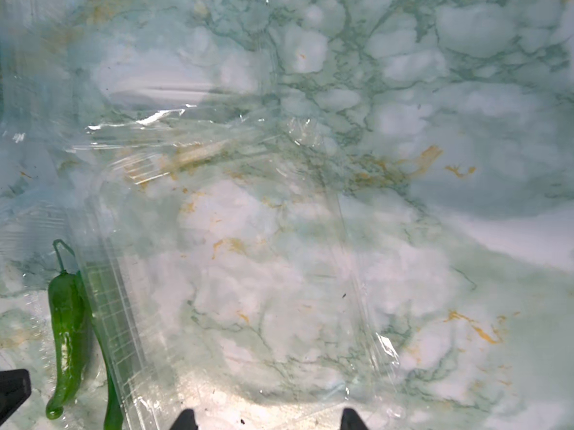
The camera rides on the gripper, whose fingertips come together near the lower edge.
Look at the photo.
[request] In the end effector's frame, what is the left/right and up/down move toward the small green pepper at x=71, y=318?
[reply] Go 4.9 in to the left and 2.0 in down.
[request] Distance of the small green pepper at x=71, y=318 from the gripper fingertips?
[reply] 6.8 in from the fingertips.
